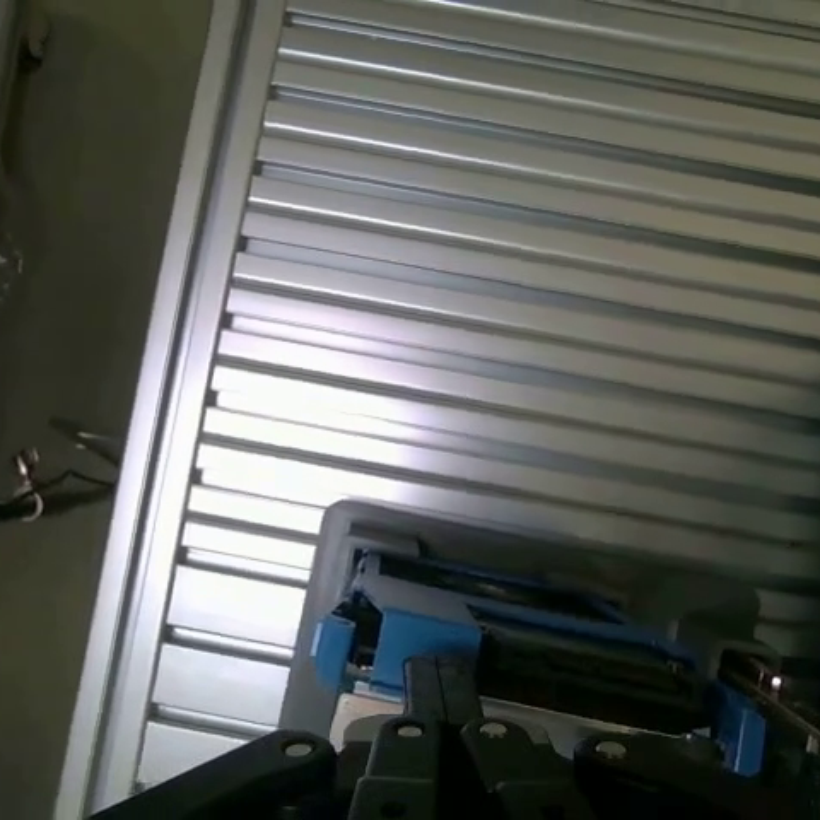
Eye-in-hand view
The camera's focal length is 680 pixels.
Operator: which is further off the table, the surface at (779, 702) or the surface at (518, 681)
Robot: It's the surface at (518, 681).
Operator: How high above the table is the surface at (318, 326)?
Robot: It's 0.000 metres up.
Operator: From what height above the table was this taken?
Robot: It's 0.335 metres up.
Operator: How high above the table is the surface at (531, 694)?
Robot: Its height is 0.158 metres.
